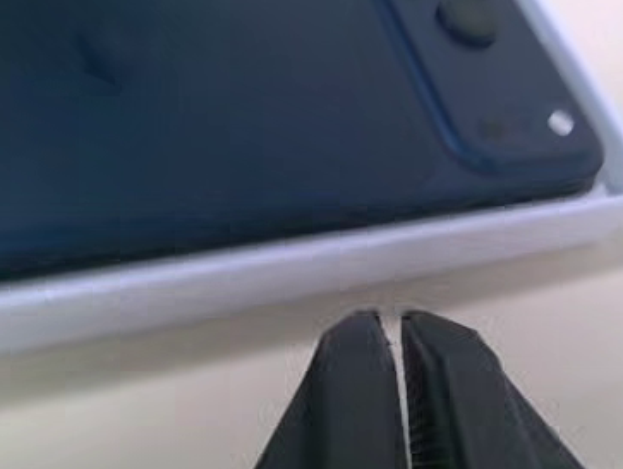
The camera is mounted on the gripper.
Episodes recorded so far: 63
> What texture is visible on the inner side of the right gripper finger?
It has a row of fine ridges.
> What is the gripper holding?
Nothing
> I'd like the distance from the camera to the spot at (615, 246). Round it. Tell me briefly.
The camera is 7 inches from the spot at (615, 246).
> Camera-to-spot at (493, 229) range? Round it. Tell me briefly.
Maybe 6 inches.
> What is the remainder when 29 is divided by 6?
The remainder is 5.
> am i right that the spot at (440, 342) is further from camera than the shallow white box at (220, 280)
no
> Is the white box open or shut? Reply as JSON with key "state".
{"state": "open"}
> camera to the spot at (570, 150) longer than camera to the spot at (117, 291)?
yes
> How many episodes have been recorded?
63 episodes
